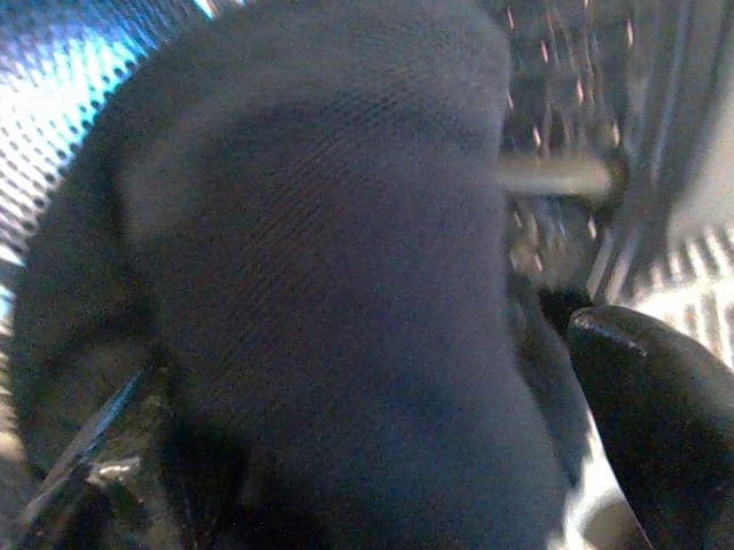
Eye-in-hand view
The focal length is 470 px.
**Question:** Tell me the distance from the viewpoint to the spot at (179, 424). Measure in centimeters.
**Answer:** 6.4 cm

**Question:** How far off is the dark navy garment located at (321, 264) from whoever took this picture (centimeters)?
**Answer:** 5.9 cm

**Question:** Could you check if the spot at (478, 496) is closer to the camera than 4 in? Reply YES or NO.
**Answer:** YES

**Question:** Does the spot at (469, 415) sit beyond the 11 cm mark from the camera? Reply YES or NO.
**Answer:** NO

